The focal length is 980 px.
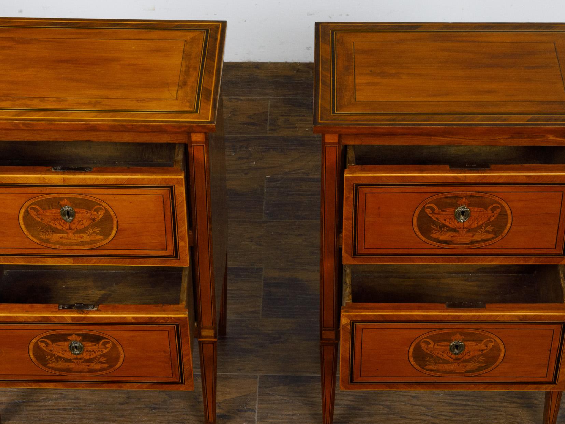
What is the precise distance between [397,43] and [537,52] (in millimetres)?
229

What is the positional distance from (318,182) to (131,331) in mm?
919

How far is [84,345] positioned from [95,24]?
0.55m

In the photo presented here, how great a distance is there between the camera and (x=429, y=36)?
1.68 metres

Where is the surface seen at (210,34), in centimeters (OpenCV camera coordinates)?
(-12, -30, 166)

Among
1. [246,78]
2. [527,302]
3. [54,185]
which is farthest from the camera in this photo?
[246,78]

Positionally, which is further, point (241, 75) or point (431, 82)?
point (241, 75)

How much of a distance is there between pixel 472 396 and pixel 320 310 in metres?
0.39

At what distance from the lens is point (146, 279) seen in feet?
5.94

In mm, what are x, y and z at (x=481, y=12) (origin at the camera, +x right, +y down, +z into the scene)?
(548, -549, 2728)

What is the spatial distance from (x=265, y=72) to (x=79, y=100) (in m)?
1.32

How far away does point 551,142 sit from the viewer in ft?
4.98

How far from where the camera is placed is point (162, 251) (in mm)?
1566

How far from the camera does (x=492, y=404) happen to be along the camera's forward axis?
6.26 feet

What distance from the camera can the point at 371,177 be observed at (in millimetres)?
1479

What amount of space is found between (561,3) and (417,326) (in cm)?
144

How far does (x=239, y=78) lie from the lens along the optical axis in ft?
9.05

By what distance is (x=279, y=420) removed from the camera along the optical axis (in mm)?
1869

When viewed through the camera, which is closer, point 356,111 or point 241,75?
point 356,111

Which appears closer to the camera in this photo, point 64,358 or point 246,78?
point 64,358

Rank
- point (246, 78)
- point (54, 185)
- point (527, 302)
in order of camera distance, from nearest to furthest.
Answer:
1. point (54, 185)
2. point (527, 302)
3. point (246, 78)

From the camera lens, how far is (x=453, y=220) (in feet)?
5.07

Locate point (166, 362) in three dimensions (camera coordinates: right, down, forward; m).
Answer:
(-0.20, 0.26, 1.65)
